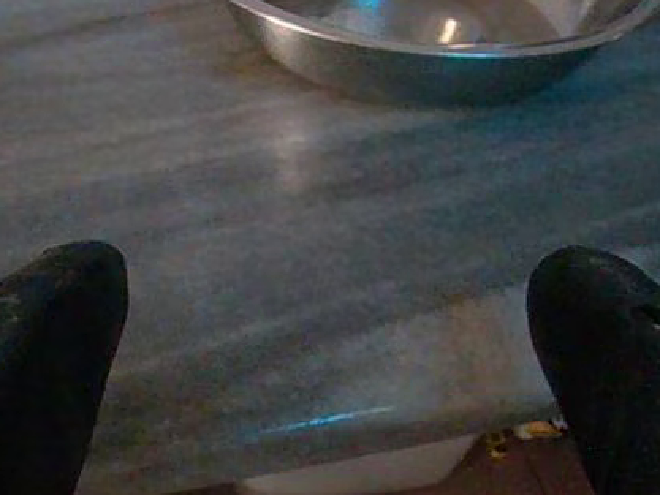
Question: Hey, which is nearer the camera, the spot at pixel (505, 492) or the spot at pixel (337, 3)?
Answer: the spot at pixel (337, 3)

Question: What's the camera's distance to the spot at pixel (641, 15)? No need to be exact.
Answer: 18 centimetres

Question: Is the distance from the camera to the spot at pixel (185, 192) smaller than the distance from the camera to the spot at pixel (342, 323)? Reply YES or NO.
Answer: NO

